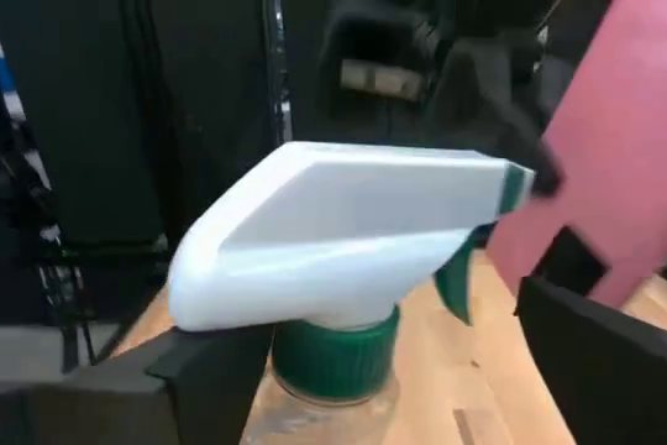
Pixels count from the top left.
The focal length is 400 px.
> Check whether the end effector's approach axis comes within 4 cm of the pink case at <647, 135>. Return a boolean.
False
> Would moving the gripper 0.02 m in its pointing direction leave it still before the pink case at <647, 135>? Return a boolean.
True
